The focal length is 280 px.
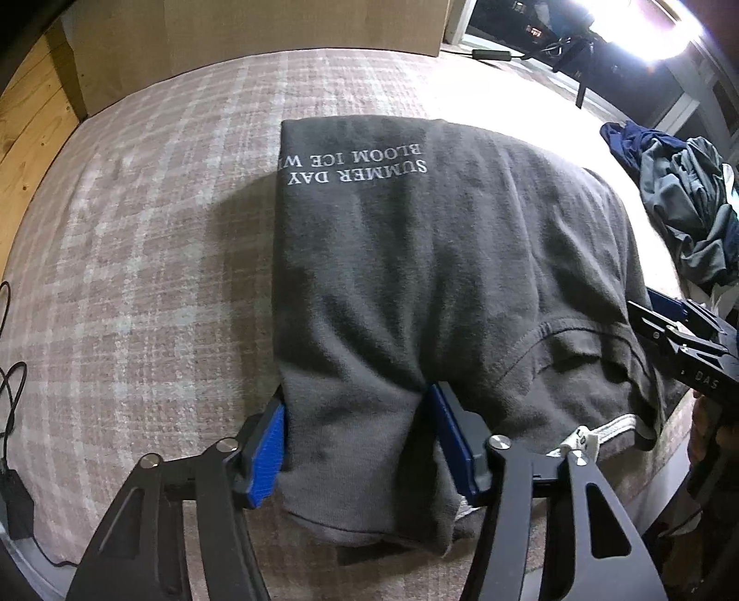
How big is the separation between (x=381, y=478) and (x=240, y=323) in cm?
8.9

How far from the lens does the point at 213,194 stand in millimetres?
141

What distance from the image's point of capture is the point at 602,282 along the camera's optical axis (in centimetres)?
10.8

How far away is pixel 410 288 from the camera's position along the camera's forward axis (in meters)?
0.103

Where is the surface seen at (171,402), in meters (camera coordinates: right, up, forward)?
(-0.091, -0.043, 0.105)

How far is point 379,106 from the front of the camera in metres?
0.182

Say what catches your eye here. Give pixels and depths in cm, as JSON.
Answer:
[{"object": "plaid bed", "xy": [138, 222], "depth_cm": 12.9}, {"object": "grey sweatshirt", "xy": [415, 259], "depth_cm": 10.4}]

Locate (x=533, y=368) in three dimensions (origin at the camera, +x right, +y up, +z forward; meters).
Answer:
(0.070, -0.024, 0.103)

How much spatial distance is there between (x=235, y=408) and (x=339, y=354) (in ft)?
0.184

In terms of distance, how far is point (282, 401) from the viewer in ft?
0.307

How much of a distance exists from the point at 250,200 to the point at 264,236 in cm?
2.8

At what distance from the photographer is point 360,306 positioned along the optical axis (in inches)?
3.93

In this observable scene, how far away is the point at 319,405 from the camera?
3.62 inches

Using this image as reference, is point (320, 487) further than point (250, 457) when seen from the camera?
Yes

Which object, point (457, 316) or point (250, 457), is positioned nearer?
point (250, 457)

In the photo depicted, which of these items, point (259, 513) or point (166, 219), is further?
point (166, 219)

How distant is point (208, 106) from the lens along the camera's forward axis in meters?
0.170

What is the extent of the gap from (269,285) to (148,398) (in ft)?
0.277
